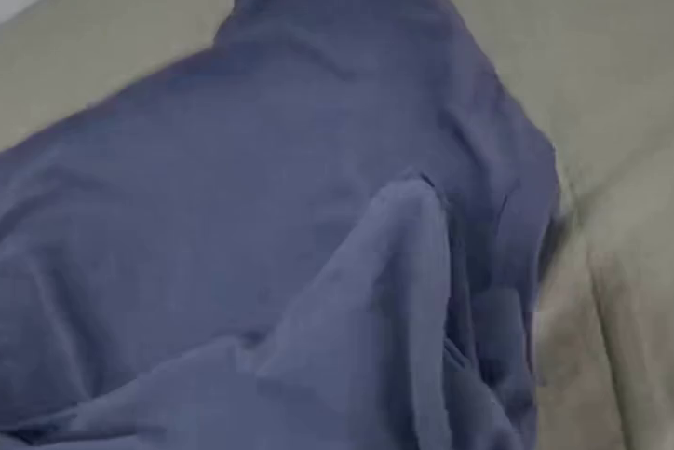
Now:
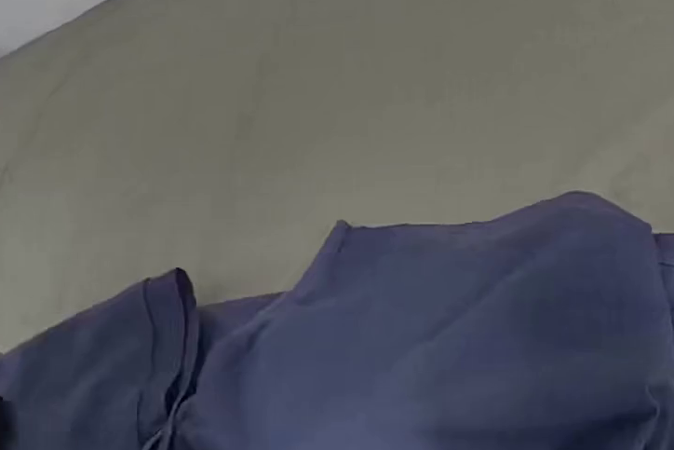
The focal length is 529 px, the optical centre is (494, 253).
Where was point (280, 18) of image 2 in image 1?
[209, 18]
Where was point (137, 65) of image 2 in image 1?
[62, 76]
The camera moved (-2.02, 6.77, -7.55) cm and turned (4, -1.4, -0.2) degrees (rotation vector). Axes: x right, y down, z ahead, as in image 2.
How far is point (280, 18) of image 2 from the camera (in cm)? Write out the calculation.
In image 1: (209, 18)
Lens distortion: too large to triangulate
Estimated depth ≈ 51.1 cm
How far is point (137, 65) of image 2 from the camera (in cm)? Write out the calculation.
In image 1: (62, 76)
Lens distortion: too large to triangulate
Estimated depth ≈ 53.1 cm
